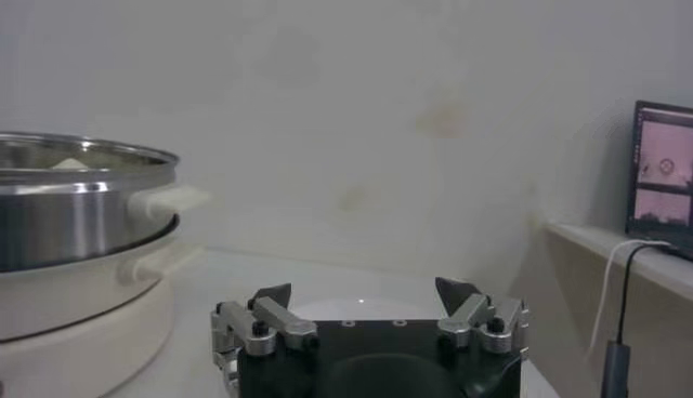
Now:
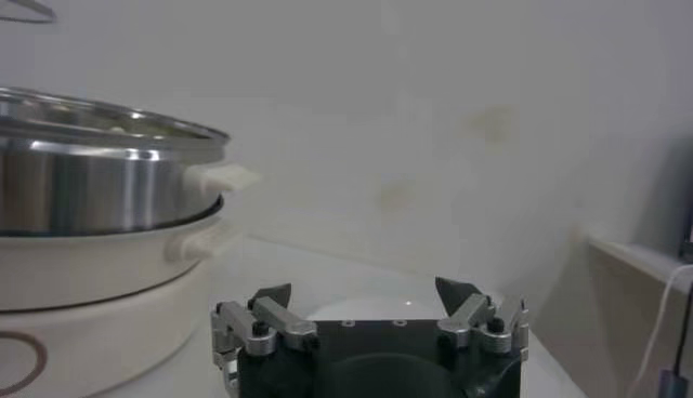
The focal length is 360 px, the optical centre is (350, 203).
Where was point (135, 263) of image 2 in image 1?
[88, 289]
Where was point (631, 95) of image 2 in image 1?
[571, 85]
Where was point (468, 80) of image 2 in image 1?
[417, 82]
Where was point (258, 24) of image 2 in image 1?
[209, 43]
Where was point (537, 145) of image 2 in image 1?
[488, 138]
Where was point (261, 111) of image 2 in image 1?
[221, 127]
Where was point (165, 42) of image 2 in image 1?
[119, 67]
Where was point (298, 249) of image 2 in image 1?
[269, 258]
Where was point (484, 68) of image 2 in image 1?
[431, 70]
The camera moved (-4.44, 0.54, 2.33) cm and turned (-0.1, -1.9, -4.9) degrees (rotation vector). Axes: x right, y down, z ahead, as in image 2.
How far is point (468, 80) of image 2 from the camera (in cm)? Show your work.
In image 1: (417, 82)
Lens distortion: small
With the camera's turn undone = (417, 82) rotated by (0.1, 1.9, 4.9) degrees = (440, 87)
Disparity in x = 440 - 468 = -28 px
Pixels from centre = 440 - 350 = 90 px
Depth = (focal length · move right - pixels from centre · move ahead) / disparity = (360 · (-4.44) - 90 · 2.33) / (-28) = (-1598.4 - 209.7) / (-28) = -1808.1 / (-28) = 64.6 cm
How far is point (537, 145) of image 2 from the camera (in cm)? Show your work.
In image 1: (488, 138)
Lens distortion: small
With the camera's turn undone = (488, 138) rotated by (0.1, 1.9, 4.9) degrees = (507, 149)
Disparity in x = 507 - 537 = -30 px
Pixels from centre = 507 - 350 = 157 px
Depth = (focal length · move right - pixels from centre · move ahead) / disparity = (360 · (-4.44) - 157 · 2.33) / (-30) = (-1598.4 - 365.81) / (-30) = -1964.21 / (-30) = 65.5 cm
